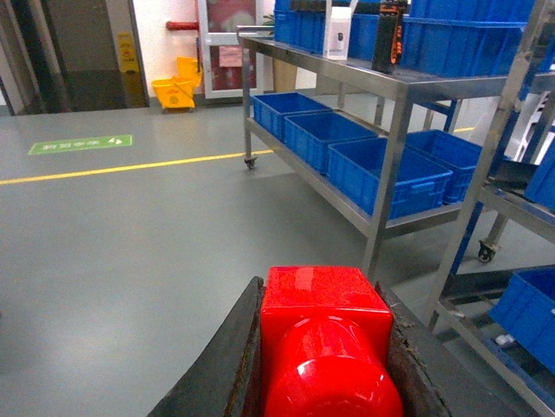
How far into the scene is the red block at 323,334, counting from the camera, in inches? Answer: approx. 3.0 in
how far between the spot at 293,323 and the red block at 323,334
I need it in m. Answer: approx. 0.009 m
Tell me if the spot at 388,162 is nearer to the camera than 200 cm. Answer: yes
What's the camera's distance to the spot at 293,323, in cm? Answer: approx. 8.3 cm
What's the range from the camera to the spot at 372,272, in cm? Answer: approx. 134.7 cm
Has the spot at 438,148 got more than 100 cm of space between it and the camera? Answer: yes
